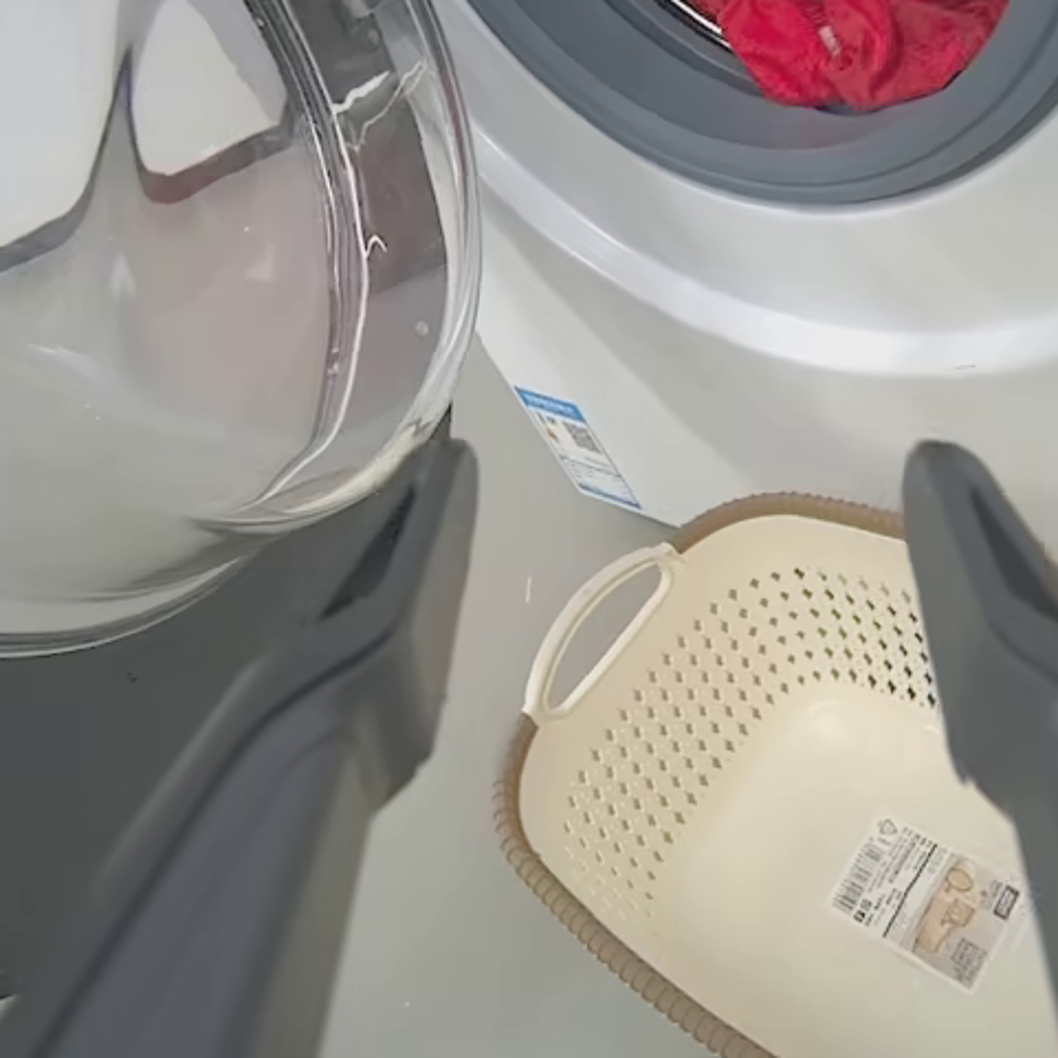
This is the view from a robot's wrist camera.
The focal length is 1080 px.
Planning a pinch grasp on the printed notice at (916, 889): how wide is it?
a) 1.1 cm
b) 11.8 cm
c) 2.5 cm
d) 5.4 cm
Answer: d
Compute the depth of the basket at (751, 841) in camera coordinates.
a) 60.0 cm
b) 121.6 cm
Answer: a
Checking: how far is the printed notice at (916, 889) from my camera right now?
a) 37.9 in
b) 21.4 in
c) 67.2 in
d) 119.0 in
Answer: b
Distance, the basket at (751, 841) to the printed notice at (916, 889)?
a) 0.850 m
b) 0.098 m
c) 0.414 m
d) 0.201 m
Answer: b
